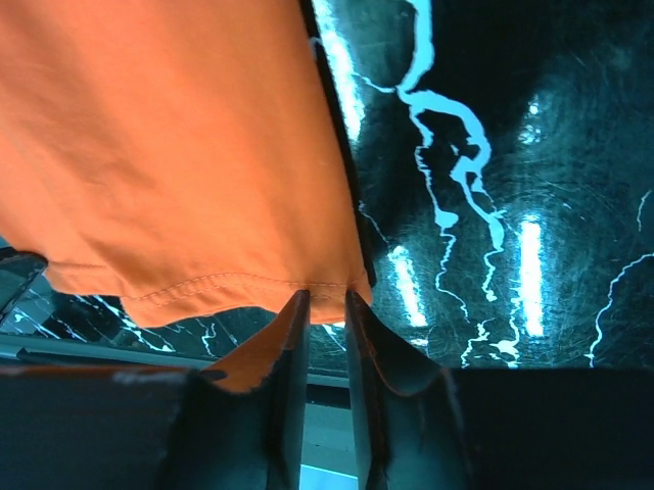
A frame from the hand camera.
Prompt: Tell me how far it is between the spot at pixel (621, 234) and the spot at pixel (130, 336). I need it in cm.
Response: approximately 28.1 cm

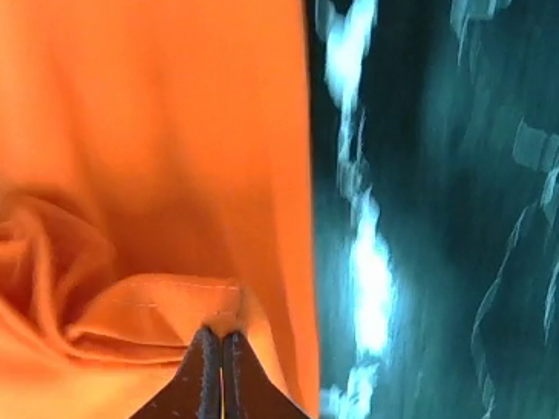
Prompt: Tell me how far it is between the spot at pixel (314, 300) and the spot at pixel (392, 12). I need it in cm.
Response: approximately 9.5 cm

